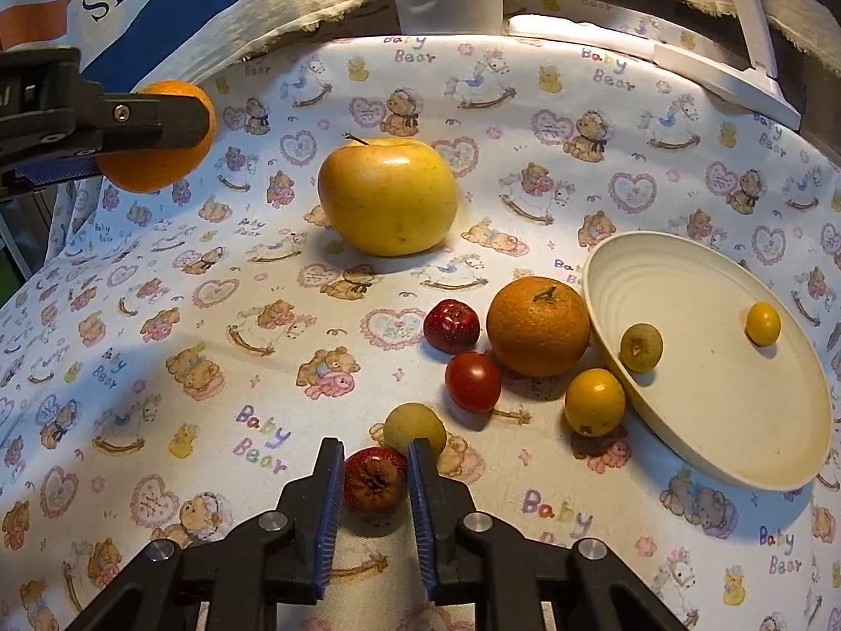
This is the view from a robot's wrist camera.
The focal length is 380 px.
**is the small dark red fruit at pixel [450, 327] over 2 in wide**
no

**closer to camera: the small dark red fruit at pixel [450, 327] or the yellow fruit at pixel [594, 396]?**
the yellow fruit

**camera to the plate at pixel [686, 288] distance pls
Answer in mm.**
~194 mm

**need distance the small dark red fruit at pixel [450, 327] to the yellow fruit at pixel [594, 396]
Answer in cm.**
~7.3 cm

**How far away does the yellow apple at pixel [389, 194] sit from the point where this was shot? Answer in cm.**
~20.1 cm

